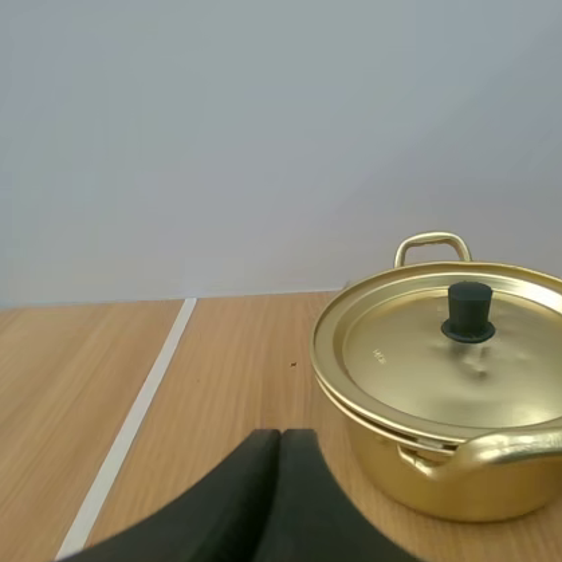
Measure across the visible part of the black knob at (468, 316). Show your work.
Actual size: about 3.2 cm
Opposite edges: (468, 282), (468, 342)
Size in the image = 342 - 282 = 60 px
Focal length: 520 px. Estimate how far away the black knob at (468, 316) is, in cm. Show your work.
Depth = focal length * actual size / size in the image = 520 * 3.2 / 60 = 27.7 cm
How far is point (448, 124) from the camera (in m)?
0.41
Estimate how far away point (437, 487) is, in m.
0.24
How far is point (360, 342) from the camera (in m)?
0.29
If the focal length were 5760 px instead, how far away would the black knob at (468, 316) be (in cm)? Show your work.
Depth = focal length * actual size / size in the image = 5760 * 3.2 / 60 = 307.2 cm
